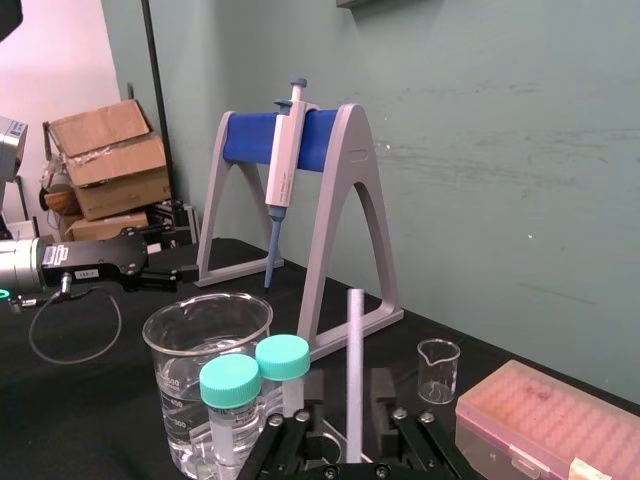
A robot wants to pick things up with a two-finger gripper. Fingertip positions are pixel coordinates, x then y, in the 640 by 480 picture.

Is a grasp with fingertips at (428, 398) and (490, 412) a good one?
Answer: No

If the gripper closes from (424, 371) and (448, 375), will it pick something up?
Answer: No

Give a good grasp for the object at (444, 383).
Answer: [[405, 371], [468, 381]]

